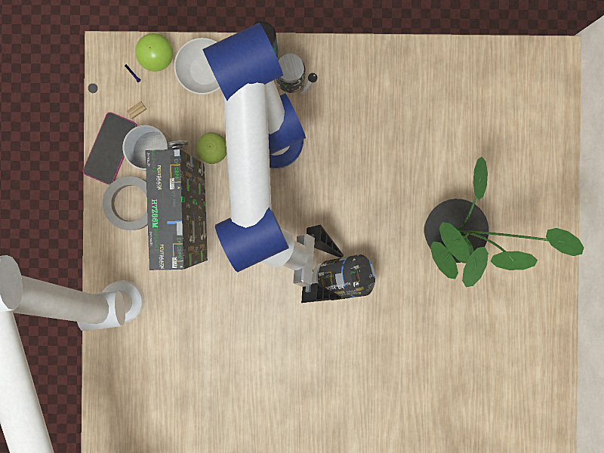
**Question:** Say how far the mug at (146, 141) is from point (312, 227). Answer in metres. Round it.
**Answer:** 0.4 metres

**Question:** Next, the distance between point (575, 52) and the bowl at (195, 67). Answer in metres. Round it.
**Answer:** 0.8 metres

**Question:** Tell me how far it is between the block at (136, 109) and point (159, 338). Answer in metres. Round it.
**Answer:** 0.5 metres

